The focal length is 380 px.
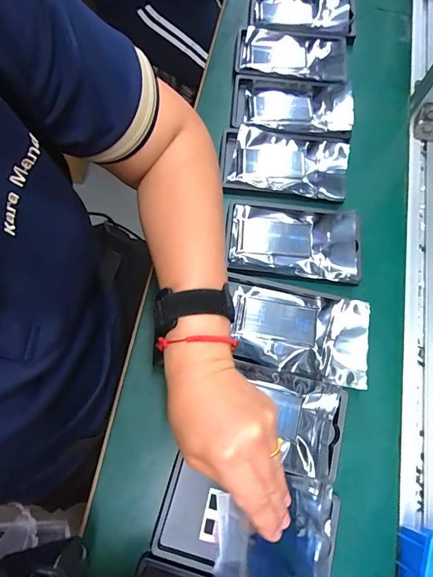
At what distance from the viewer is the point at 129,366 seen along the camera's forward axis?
39.8 cm

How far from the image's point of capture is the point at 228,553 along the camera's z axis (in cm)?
34.2

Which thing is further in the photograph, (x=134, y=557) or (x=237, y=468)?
(x=134, y=557)

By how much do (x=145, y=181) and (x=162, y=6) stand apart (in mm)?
746

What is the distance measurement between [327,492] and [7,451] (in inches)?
10.97

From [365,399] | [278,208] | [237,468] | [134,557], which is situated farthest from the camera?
[278,208]

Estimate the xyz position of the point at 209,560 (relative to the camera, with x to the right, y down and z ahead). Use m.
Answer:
(-0.006, 0.246, 0.341)

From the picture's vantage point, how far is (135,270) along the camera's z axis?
0.55 m

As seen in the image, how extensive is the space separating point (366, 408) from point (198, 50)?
0.87m

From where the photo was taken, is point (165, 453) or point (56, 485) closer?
point (165, 453)

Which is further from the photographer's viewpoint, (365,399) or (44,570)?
(365,399)

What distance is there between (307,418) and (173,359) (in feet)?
0.56

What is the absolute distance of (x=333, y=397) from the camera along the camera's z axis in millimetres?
383

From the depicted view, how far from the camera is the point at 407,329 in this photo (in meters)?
0.44

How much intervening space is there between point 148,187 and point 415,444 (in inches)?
14.65

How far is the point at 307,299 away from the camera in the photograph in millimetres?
430

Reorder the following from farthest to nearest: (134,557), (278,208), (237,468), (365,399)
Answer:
(278,208) → (365,399) → (134,557) → (237,468)

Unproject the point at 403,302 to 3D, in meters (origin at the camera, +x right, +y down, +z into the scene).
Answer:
(0.222, 0.017, 0.454)

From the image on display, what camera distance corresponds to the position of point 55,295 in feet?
0.89

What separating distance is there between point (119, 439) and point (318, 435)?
199mm

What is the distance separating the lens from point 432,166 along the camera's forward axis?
51.5cm

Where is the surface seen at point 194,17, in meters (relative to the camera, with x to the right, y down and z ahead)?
(-0.046, -0.584, 0.830)

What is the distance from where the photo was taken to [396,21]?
0.60 meters
